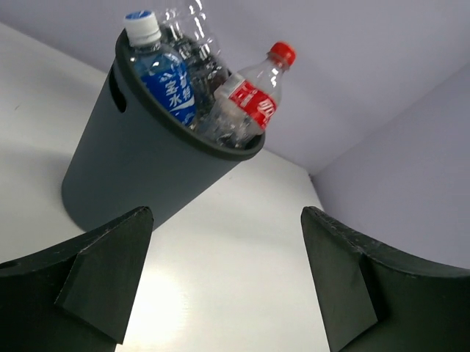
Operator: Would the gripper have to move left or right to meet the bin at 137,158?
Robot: left
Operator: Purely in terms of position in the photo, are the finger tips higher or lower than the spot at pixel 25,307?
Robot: higher
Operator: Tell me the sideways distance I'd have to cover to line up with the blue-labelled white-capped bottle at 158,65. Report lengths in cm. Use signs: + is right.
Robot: -7.1
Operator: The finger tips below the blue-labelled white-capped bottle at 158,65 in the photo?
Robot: yes
